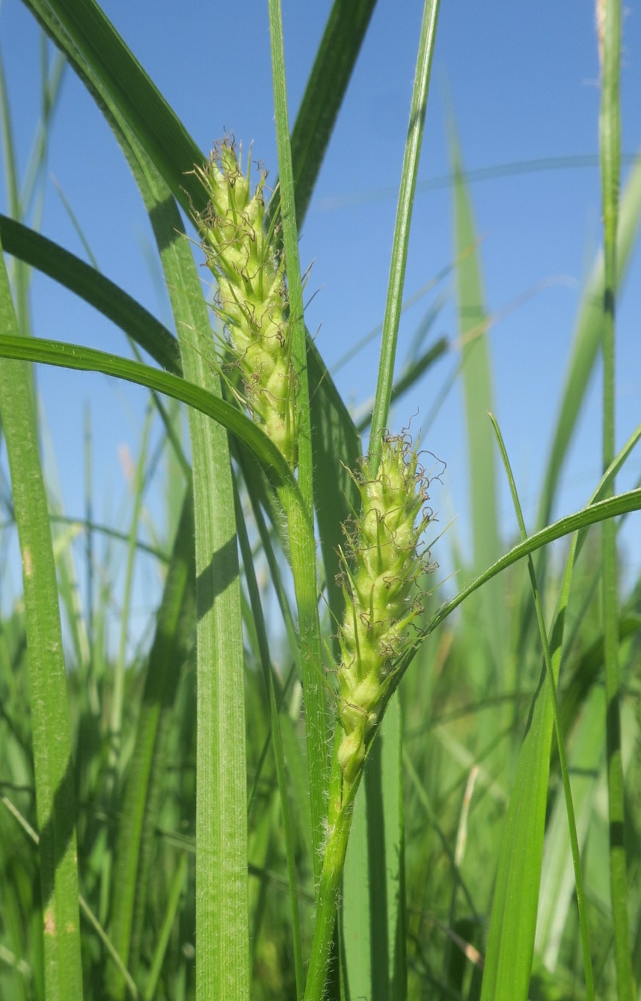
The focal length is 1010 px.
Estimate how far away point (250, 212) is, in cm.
7.9
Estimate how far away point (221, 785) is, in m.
0.081
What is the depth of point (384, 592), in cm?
7.4
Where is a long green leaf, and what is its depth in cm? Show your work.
Pixel: (150, 747)
Endpoints: (114, 992), (191, 496)
Apparent span = √((191 − 114)² + (992 − 496)²) = 502 px
Real span ≈ 5.1 cm
Distance = focal length × real span / apparent span = 1010 × 5.1 / 502 = 10.3 cm
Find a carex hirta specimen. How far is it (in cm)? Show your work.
Pixel: (378, 590)
Endpoints: (348, 786), (402, 434)
Apparent span = √((402 − 348)² + (786 − 434)²) = 356 px
Real span ≈ 2.6 cm
Distance = focal length × real span / apparent span = 1010 × 2.6 / 356 = 7.4 cm
